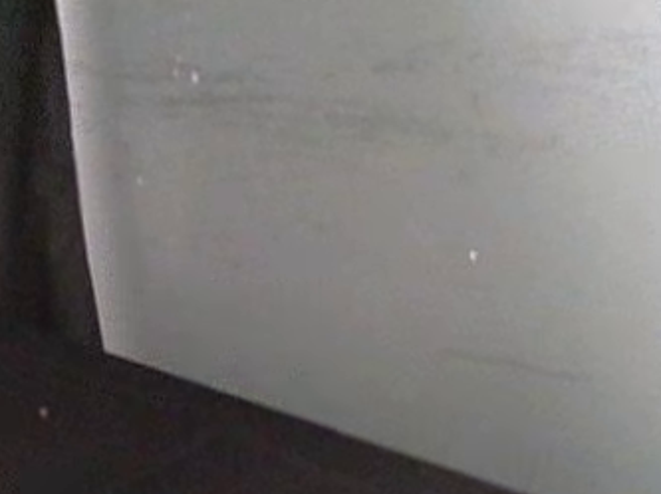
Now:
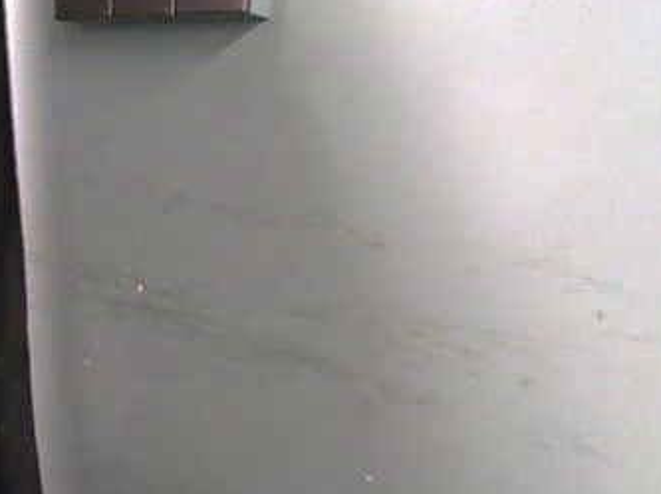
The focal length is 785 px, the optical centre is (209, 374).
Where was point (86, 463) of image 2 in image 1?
[146, 297]
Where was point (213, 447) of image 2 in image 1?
[287, 252]
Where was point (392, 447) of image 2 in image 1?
[501, 211]
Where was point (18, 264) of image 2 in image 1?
[57, 62]
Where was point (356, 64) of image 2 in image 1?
out of view
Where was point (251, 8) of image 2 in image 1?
out of view
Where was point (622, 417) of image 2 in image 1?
out of view
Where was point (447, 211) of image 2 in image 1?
out of view
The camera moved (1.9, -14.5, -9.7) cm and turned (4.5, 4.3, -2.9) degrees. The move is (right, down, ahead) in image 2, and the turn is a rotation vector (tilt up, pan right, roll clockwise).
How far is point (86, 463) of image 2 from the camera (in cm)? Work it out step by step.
Match in image 1: (146, 297)
Lens distortion: small
With the camera's turn undone = (146, 297) rotated by (-4.5, -4.3, 2.9) degrees = (89, 354)
Disparity in y = 354 - 463 = -109 px
Pixels from centre = 354 - 374 = -20 px
Depth = (focal length * move down - pixels from centre * move ahead) / disparity = (785 * (-14.5) - (-20) * (-9.7)) / (-109) = (-11382.5 - 194) / (-109) = -11576.5 / (-109) = 106.2 cm
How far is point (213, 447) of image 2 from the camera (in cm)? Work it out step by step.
Match in image 1: (287, 252)
Lens distortion: small
With the camera's turn undone = (287, 252) rotated by (-4.5, -4.3, 2.9) degrees = (232, 317)
Disparity in y = 317 - 447 = -130 px
Pixels from centre = 317 - 374 = -57 px
Depth = (focal length * move down - pixels from centre * move ahead) / disparity = (785 * (-14.5) - (-57) * (-9.7)) / (-130) = (-11382.5 - 552.9) / (-130) = -11935.4 / (-130) = 91.8 cm
